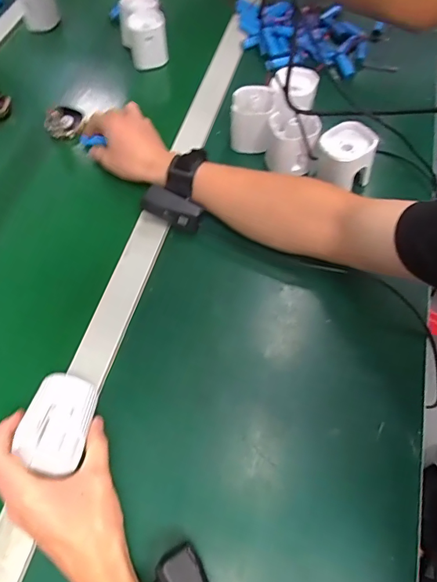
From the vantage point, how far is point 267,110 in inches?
21.10

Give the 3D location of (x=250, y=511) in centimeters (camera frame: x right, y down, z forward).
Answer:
(2.6, 19.0, 36.8)

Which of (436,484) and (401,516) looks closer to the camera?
(401,516)

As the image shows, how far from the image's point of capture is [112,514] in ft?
1.040

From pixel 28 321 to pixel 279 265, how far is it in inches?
14.80

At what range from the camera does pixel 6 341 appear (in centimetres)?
58.9

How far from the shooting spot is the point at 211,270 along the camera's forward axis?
486 millimetres

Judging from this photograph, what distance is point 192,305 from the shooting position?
46.5 cm

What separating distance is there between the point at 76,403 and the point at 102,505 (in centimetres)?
9.1

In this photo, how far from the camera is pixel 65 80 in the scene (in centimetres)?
86.9

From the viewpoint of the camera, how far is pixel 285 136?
0.506 m

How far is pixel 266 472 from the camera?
0.382m

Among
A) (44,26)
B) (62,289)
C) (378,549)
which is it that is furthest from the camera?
(44,26)

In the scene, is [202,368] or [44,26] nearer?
[202,368]

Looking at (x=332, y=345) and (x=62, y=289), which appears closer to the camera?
(x=332, y=345)

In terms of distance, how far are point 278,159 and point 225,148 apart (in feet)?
0.361

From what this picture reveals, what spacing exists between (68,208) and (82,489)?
1.312 ft

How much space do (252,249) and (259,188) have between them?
7.1cm

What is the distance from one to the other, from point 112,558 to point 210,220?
34.9 centimetres

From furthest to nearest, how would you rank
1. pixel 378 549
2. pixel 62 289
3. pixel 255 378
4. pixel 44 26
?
pixel 44 26
pixel 62 289
pixel 255 378
pixel 378 549

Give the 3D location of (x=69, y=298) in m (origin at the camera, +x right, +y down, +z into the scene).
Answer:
(-0.226, 0.011, 0.620)

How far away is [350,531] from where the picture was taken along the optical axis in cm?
36.4

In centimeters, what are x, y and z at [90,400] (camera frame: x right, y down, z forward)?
(-11.6, 9.9, 37.0)
